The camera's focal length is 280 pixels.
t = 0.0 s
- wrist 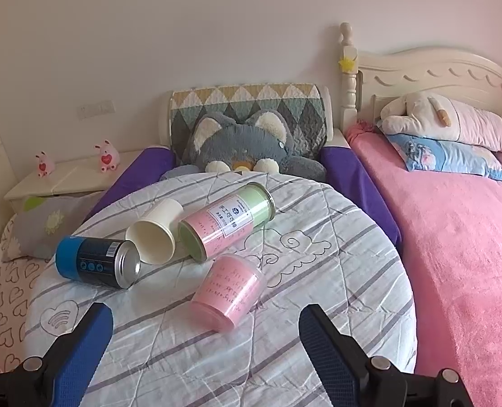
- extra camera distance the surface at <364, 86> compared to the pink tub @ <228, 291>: 89.9 cm
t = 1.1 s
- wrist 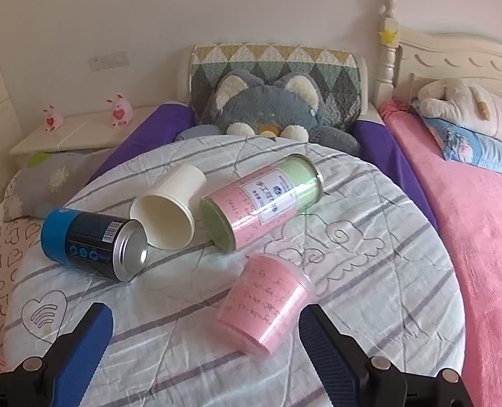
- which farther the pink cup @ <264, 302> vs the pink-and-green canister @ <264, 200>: The pink-and-green canister
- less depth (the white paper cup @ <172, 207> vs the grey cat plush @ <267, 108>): The white paper cup
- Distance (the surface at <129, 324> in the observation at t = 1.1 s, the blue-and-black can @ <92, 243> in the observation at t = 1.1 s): 8.6 cm
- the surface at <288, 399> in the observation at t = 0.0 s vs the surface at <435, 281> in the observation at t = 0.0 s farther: The surface at <435, 281> in the observation at t = 0.0 s
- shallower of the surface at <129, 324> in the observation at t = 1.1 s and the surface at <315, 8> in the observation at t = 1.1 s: The surface at <129, 324> in the observation at t = 1.1 s
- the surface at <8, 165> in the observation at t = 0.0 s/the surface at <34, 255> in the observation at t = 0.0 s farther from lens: The surface at <8, 165> in the observation at t = 0.0 s
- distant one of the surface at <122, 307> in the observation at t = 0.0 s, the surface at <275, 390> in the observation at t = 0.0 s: The surface at <122, 307> in the observation at t = 0.0 s
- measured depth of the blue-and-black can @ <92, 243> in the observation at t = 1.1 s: 23.5 cm
